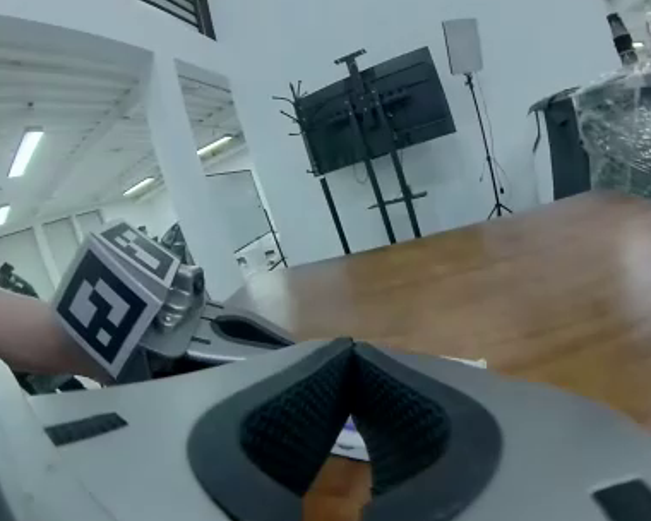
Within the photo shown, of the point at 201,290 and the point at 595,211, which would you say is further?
the point at 595,211

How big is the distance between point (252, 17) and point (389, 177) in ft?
6.90

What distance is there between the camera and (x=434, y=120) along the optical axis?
154.9cm

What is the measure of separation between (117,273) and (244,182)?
10.698 feet

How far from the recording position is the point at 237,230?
289.5 cm

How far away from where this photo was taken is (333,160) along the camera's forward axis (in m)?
1.91

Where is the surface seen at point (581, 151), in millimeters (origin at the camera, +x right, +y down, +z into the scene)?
(1452, -566, 970)

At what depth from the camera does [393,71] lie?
1501 millimetres

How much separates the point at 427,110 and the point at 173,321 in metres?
1.93

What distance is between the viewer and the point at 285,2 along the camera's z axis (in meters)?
1.70

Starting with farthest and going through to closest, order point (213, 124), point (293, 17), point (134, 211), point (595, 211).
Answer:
point (134, 211)
point (213, 124)
point (293, 17)
point (595, 211)

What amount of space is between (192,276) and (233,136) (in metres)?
4.86

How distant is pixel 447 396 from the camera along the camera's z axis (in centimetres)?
7.1

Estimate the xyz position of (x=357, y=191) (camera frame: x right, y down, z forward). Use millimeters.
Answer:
(268, -595, 2154)

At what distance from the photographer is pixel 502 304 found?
0.28 m

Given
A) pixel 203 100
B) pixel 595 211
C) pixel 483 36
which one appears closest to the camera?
pixel 595 211

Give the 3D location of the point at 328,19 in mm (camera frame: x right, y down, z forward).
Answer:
(-34, -2066, 1670)

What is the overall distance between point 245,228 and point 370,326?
9.486 feet

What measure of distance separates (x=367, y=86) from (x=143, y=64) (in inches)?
69.18

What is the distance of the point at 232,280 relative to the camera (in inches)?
78.95

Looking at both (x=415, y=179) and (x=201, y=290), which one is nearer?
(x=201, y=290)

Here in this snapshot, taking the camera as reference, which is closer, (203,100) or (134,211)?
(203,100)

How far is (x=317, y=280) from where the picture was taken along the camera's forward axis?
60.8 cm
